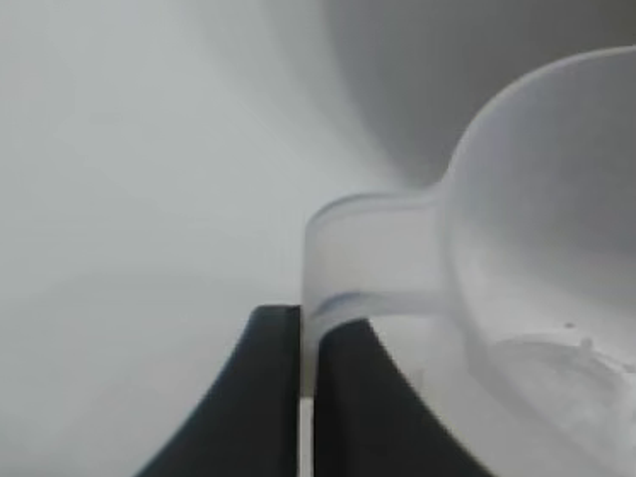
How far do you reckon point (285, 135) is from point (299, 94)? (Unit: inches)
0.6 inches
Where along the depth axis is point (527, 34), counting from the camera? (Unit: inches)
10.2 inches
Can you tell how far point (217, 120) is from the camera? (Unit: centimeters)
23.7 centimeters
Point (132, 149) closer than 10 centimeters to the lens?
no
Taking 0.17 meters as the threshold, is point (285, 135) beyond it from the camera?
yes
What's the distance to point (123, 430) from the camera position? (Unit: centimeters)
19.4 centimeters
